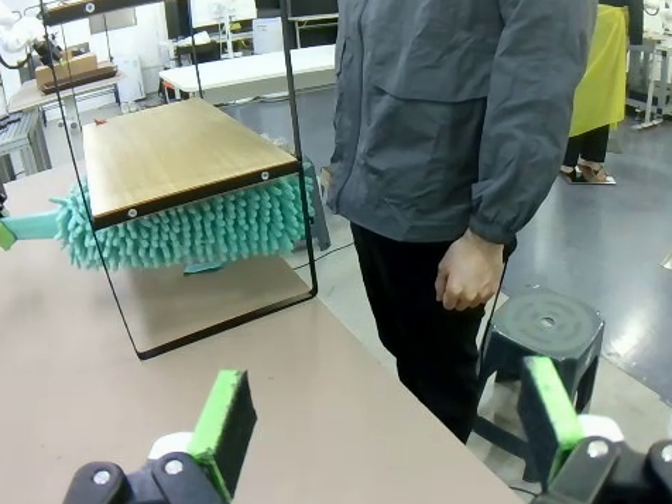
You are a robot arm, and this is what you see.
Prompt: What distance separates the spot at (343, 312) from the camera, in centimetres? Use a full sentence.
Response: Measured from the camera, the spot at (343, 312) is 201.3 centimetres away.

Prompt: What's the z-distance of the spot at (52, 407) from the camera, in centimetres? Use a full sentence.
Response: The depth of the spot at (52, 407) is 43.2 centimetres.

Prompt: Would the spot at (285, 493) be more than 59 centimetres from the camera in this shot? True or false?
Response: False.

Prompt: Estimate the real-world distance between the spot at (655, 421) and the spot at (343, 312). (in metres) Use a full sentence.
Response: The spot at (343, 312) lies at a distance from the spot at (655, 421) of about 1.227 metres.

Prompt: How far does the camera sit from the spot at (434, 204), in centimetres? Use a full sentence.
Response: The camera sees the spot at (434, 204) at a depth of 66.6 centimetres.

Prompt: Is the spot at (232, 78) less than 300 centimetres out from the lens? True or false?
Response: True.

